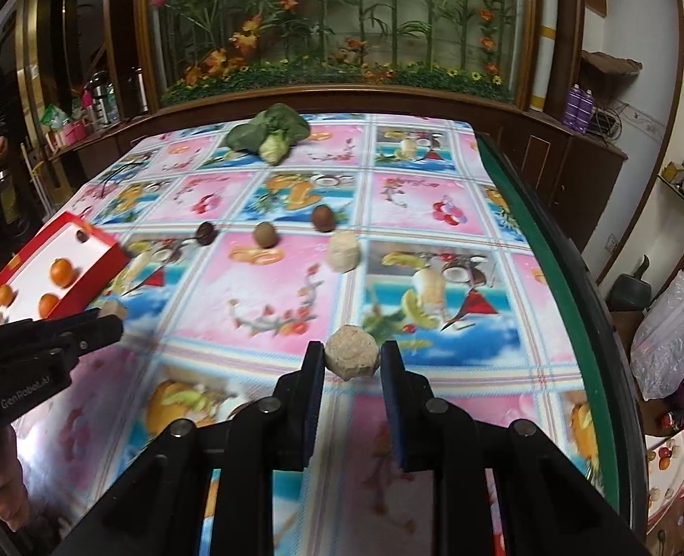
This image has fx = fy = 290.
Q1. the spot at pixel column 322, row 262 further than 200 mm from cam
Reply YES or NO.
A1. YES.

Q2. Compute the depth of the spot at pixel column 160, row 106 in camera coordinates. [millimeters]
A2. 1114 mm.

Q3. Compute the norm of the vector from the spot at pixel column 189, row 127 to the spot at pixel column 322, row 449. [millimeters]
A3. 1509 mm.

Q4. Roughly how much farther back than the spot at pixel column 322, row 449 is the spot at pixel column 506, row 204? [millimeters]
A4. 180 mm.

Q5. Estimate the camera's range to the spot at pixel column 189, row 127. [millimeters]
A5. 1161 mm.

